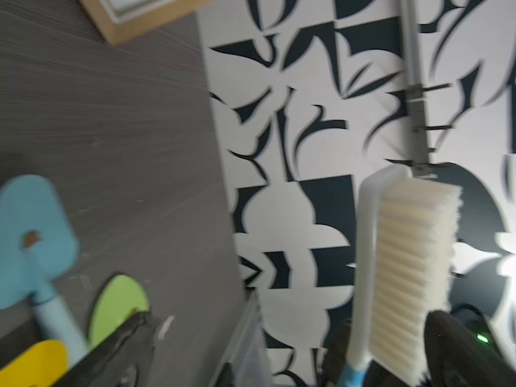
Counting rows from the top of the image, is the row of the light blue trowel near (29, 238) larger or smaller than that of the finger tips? smaller
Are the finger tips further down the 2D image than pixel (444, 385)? no
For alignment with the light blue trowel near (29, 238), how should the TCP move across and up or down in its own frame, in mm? 201 mm to the left, then 57 mm down
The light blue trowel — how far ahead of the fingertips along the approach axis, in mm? 112 mm
